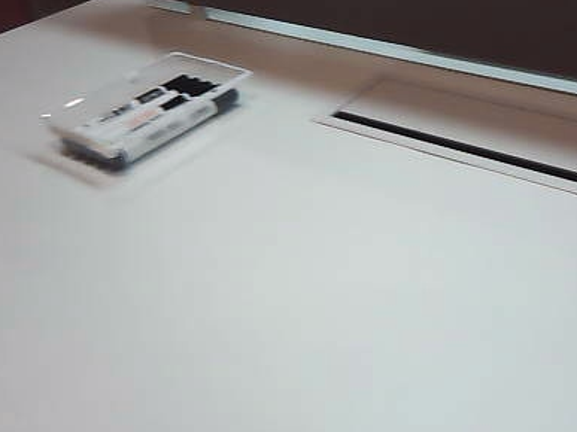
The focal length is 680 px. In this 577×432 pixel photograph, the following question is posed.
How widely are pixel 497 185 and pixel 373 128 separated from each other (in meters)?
0.137

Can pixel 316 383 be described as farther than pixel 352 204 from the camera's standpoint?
No

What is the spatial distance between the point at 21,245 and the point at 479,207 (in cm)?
33.2

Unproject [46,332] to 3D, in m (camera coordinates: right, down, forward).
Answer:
(-0.146, 0.071, 0.430)

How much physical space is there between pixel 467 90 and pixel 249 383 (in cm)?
39.4

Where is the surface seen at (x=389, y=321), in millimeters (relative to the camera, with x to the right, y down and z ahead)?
(60, 63, 400)

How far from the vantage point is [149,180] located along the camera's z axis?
1.861 ft

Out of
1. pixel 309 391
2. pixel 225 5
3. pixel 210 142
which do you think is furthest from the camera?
pixel 225 5

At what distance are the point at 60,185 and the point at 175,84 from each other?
16.7cm

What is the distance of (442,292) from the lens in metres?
0.414

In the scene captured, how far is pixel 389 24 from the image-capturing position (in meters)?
0.690

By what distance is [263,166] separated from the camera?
0.568 m

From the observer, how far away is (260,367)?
15.09 inches

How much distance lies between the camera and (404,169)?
1.766 feet

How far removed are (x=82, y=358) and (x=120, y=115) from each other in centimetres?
29.0

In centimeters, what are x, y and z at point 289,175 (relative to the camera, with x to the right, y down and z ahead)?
(0.1, -3.3, 55.0)

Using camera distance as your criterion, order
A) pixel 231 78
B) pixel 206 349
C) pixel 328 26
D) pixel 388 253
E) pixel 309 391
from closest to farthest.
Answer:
pixel 309 391 < pixel 206 349 < pixel 388 253 < pixel 231 78 < pixel 328 26

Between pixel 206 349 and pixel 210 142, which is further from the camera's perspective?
pixel 210 142

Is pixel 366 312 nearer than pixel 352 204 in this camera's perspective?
Yes

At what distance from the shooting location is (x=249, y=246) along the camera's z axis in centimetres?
47.8

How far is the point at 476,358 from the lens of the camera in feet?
1.204

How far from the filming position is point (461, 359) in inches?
14.47

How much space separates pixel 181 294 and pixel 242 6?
1.557ft
